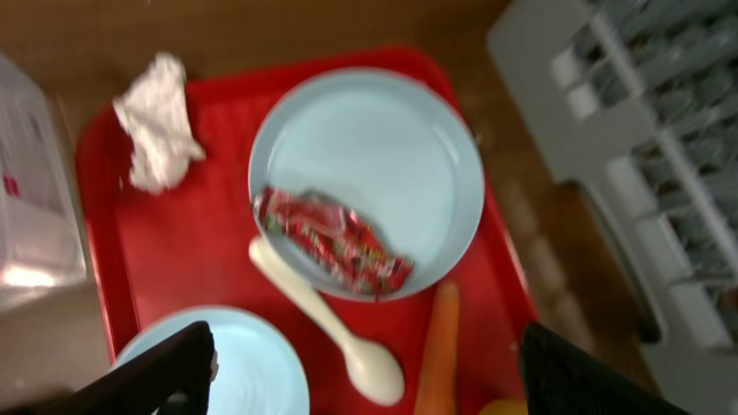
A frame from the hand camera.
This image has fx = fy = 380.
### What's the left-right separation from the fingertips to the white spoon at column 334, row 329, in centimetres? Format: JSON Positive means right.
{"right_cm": -2.5}

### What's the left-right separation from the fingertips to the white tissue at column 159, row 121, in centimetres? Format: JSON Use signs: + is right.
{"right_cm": -15.5}

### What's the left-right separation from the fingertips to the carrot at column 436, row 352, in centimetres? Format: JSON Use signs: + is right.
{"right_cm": 4.9}

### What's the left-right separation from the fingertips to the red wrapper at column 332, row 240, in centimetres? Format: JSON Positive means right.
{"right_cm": -2.8}

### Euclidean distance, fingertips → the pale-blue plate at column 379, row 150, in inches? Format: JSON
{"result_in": 9.3}

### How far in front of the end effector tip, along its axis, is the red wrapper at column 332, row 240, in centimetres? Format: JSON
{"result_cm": 17.5}

